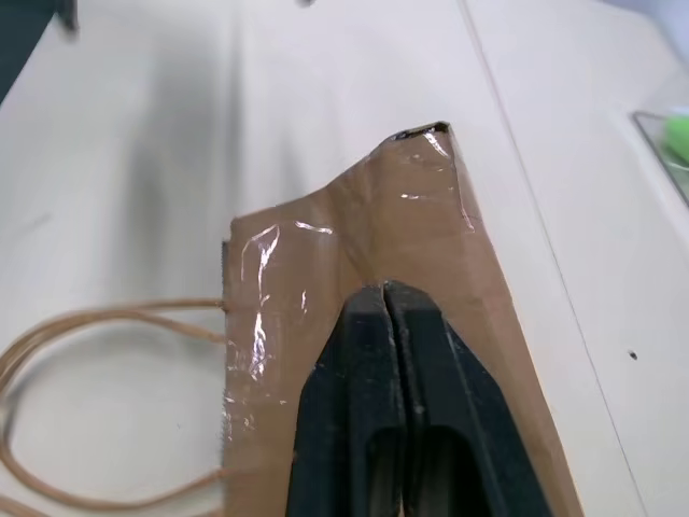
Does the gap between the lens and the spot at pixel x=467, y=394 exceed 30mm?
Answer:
Yes.
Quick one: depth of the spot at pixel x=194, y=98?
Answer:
About 286mm.
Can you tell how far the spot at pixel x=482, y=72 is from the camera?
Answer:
About 429mm.
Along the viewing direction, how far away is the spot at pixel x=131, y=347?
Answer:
About 196mm.
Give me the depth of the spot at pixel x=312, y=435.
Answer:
About 60mm.
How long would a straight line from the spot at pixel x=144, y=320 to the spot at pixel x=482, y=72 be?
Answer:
About 395mm.
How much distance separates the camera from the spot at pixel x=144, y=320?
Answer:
About 204mm.
